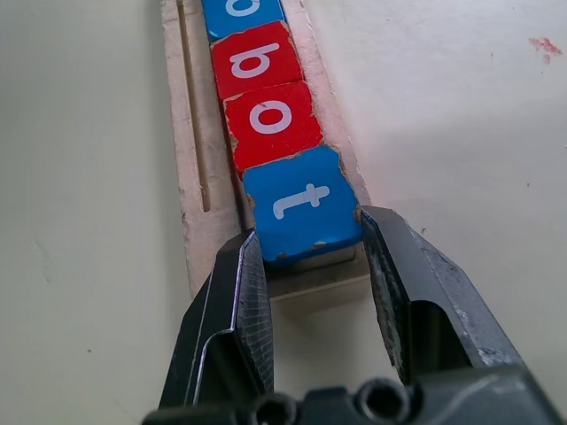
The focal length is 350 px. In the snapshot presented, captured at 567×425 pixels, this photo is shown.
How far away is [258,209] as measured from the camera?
98mm

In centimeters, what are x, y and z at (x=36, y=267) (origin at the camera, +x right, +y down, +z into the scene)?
(-8.3, 1.9, 11.9)

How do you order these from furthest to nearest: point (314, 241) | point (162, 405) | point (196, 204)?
point (196, 204)
point (314, 241)
point (162, 405)

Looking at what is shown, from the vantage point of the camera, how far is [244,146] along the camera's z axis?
0.348 ft

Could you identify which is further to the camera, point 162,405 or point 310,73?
point 310,73

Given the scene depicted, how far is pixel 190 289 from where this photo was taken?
0.349 ft

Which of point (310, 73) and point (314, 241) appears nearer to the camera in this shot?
point (314, 241)

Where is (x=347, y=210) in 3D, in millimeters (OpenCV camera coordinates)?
(19, -1, 95)

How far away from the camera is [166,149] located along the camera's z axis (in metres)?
0.131

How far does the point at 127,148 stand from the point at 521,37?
16.2 cm

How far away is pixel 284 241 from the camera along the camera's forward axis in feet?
0.308

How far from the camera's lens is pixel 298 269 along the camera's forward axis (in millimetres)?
103

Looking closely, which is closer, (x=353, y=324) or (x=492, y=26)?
(x=353, y=324)

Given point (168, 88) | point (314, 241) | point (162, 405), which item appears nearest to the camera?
point (162, 405)

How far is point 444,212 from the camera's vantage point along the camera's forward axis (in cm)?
11.2

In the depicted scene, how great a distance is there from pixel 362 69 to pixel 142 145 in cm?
9.1

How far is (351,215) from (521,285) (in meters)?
0.057

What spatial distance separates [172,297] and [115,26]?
130 mm

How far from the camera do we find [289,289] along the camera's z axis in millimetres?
105

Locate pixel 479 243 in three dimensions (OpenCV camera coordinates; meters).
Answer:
(0.062, 0.009, 0.108)

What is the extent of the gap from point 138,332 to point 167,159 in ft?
0.200

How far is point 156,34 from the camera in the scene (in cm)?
15.5

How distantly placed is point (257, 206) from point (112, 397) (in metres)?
0.070
